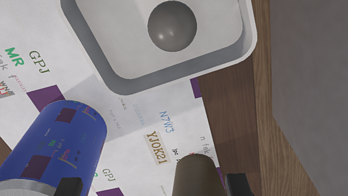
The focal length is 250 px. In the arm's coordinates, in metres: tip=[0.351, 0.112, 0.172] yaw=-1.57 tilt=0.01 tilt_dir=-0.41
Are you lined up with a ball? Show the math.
Ball: pixel (172, 26)
Where the gripper would land: (161, 61)
Gap right in the image ≈ 0.012 m
Gap up in the image ≈ 0.045 m
Image right, in the arm's axes = (cos(yaw), sin(yaw)) = (cos(-1.57), sin(-1.57)) = (0.001, -1.000)
Image up, in the arm's axes = (-sin(yaw), cos(yaw)) = (1.000, 0.001)
Move = gap right × image right + gap up × image up = 0.012 × (0.001, -1.000) + 0.045 × (1.000, 0.001) = (0.045, -0.012) m
Goal = tip + move = (0.351, 0.112) + (0.045, -0.012) = (0.396, 0.100) m
Distance to move = √(0.045² + (-0.012)²) = 0.047 m
Lined up (within 0.02 m)? 0.047 ≥ 0.02, so no
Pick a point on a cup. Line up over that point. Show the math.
Cup: pixel (197, 177)
Where the gripper would land: (161, 61)
Gap right in the image ≈ 0.036 m
Gap up in the image ≈ -0.120 m
Image right, in the arm's axes = (cos(yaw), sin(yaw)) = (cos(-1.57), sin(-1.57)) = (0.001, -1.000)
Image up, in the arm's axes = (-sin(yaw), cos(yaw)) = (1.000, 0.001)
Move = gap right × image right + gap up × image up = 0.036 × (0.001, -1.000) + (-0.120) × (1.000, 0.001) = (-0.120, -0.036) m
Goal = tip + move = (0.351, 0.112) + (-0.120, -0.036) = (0.231, 0.076) m
Distance to move = √((-0.120)² + (-0.036)²) = 0.125 m
Lined up to begin with (within 0.02 m)? 0.125 ≥ 0.02, so no
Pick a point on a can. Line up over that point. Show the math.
Can: pixel (55, 151)
Where the gripper would land: (161, 61)
Gap right in the image ≈ -0.084 m
Gap up in the image ≈ -0.043 m
Image right, in the arm's axes = (cos(yaw), sin(yaw)) = (cos(-1.57), sin(-1.57)) = (0.001, -1.000)
Image up, in the arm's axes = (-sin(yaw), cos(yaw)) = (1.000, 0.001)
Move = gap right × image right + gap up × image up = -0.084 × (0.001, -1.000) + (-0.043) × (1.000, 0.001) = (-0.043, 0.084) m
Goal = tip + move = (0.351, 0.112) + (-0.043, 0.084) = (0.308, 0.196) m
Distance to move = √((-0.043)² + 0.084²) = 0.094 m
Lined up to begin with (within 0.02 m)? 0.094 ≥ 0.02, so no
